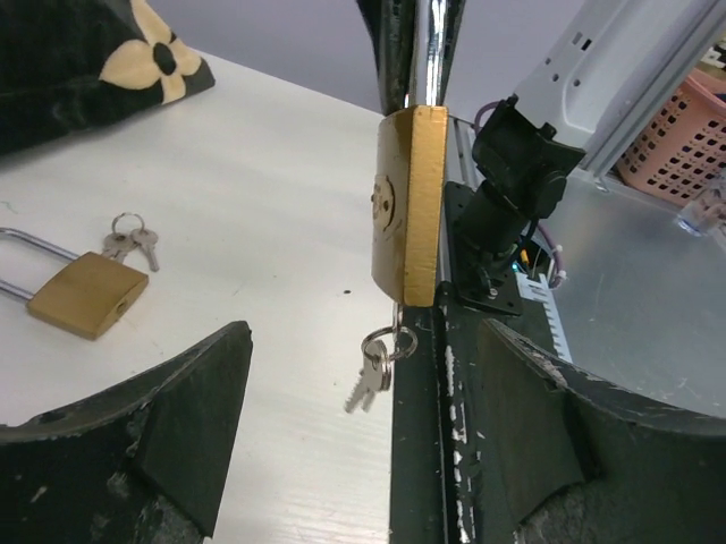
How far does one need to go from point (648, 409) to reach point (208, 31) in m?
0.733

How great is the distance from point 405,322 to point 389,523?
0.545 ft

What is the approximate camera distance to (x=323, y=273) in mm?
385

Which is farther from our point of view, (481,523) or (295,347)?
(295,347)

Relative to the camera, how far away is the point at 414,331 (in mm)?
385

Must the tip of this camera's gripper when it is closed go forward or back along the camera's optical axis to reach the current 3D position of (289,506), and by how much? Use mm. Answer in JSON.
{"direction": "forward", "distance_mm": 101}

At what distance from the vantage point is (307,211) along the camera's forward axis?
1.424ft

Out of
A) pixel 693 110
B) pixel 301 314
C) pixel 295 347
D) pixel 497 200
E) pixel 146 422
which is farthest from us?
pixel 693 110

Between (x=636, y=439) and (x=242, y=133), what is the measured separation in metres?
0.497

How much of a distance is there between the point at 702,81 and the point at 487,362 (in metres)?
0.841

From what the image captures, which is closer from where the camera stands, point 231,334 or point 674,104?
point 231,334

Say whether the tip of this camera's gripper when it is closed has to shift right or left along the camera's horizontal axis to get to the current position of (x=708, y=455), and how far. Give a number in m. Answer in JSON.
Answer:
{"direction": "right", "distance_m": 0.039}

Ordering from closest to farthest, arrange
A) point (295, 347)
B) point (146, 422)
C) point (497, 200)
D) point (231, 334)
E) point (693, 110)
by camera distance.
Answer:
point (146, 422)
point (231, 334)
point (295, 347)
point (497, 200)
point (693, 110)

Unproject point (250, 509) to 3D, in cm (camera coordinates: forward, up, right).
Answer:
(24.2, -13.2, -6.6)

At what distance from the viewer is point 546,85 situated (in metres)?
0.356

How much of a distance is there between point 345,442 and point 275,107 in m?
0.426

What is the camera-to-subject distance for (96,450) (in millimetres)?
64

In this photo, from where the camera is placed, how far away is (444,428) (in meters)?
0.323

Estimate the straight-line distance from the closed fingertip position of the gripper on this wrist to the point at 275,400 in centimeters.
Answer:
16.7

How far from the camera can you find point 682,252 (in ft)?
2.106

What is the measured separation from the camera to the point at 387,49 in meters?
0.128

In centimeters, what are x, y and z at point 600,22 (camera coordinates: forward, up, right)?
(31.8, 18.1, 16.8)

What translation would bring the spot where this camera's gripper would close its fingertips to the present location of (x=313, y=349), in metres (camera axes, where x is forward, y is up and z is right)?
(0.179, -0.039, -0.039)

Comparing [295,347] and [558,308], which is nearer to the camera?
[295,347]

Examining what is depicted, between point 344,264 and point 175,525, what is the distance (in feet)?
1.039

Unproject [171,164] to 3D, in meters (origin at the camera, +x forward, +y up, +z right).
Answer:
(0.415, 0.101, -0.187)

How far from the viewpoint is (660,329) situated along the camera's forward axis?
1.603ft
